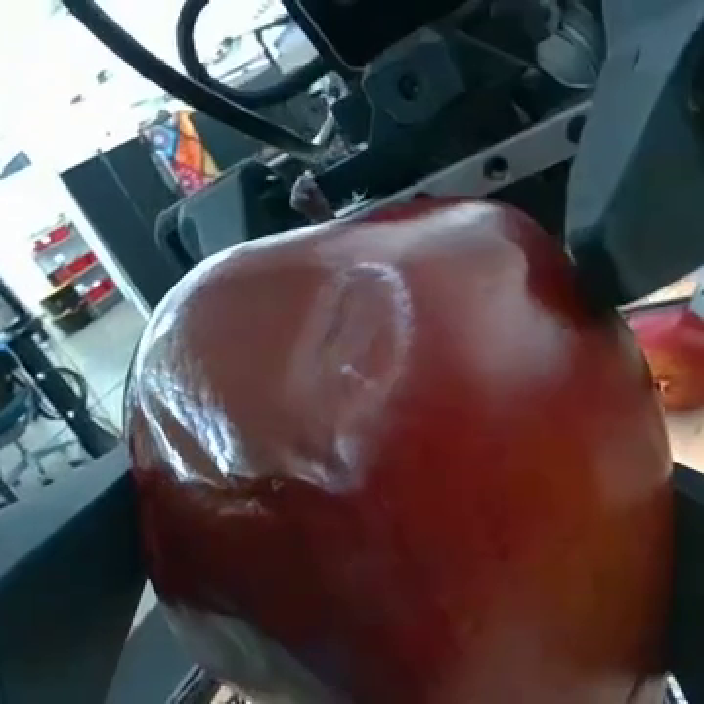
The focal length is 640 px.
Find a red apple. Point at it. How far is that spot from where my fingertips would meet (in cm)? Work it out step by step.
Where the fingertips would meet: pixel (385, 468), depth ≈ 11.0 cm
Red apple: pixel (401, 442), depth ≈ 6.6 cm
Forward = object depth - fingertip depth = 6.6 - 11.0 = -4.4 cm
Right of the fingertips ≈ -0.2 cm
Down from the fingertips ≈ -1.0 cm
Total distance = √(forward² + right² + down²) = √((-4.4)² + (-0.2)² + (-1.0)²) = 4.5 cm
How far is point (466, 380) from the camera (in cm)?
6.7
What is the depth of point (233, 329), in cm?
7.5
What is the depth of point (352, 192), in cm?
17.2
